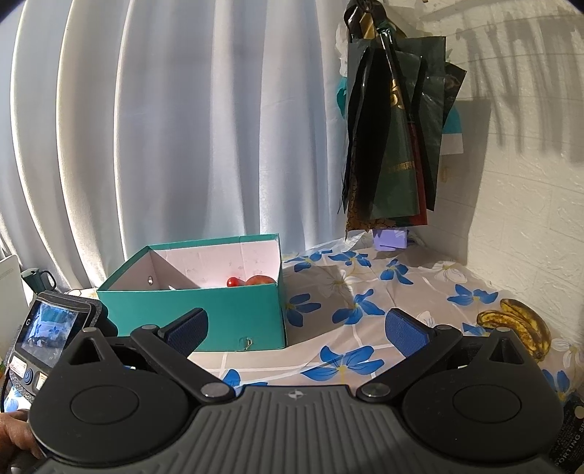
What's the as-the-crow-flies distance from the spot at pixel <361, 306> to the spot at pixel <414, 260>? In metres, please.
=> 0.240 metres
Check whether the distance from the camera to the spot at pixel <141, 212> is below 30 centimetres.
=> No
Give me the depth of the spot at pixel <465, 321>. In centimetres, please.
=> 37.3 centimetres
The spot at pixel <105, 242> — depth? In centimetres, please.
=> 53.4 centimetres
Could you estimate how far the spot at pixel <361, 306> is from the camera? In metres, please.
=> 0.445 metres
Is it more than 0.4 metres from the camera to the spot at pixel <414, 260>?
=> Yes
